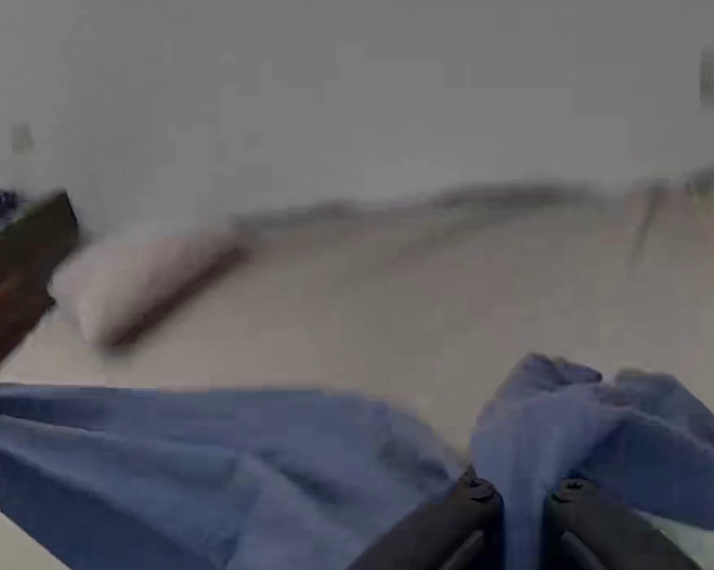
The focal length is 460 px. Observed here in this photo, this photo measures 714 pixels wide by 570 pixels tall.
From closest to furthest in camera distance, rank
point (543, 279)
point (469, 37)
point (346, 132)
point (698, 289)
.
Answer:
point (698, 289) → point (543, 279) → point (469, 37) → point (346, 132)

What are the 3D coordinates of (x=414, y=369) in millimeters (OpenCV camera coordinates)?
(68, 104, 562)

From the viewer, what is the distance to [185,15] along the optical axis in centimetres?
101.4

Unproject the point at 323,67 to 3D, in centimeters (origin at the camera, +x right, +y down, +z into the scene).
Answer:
(-9.9, -47.3, 97.5)

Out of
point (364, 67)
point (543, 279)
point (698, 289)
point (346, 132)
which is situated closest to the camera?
point (698, 289)

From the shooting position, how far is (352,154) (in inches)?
42.10

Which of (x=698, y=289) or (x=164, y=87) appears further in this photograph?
(x=164, y=87)

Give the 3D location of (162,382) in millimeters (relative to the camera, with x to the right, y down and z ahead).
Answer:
(-322, 152, 719)

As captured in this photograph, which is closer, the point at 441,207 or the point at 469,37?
the point at 469,37

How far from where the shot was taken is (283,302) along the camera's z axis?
2.659ft

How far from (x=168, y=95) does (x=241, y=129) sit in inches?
9.93

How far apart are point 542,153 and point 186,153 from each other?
940mm

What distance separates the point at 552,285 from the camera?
61.7cm

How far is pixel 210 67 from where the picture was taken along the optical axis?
3.506 feet

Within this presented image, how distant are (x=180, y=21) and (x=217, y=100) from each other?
23.3cm

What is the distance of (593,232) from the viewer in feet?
2.318

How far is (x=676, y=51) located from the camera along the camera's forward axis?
675 mm

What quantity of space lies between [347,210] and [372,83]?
11.88 inches

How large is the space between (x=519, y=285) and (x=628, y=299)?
16.1 centimetres

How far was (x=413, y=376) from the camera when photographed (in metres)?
0.552

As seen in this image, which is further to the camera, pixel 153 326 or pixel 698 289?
pixel 153 326

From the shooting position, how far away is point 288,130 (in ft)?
3.575

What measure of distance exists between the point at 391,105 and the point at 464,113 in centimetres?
16.3
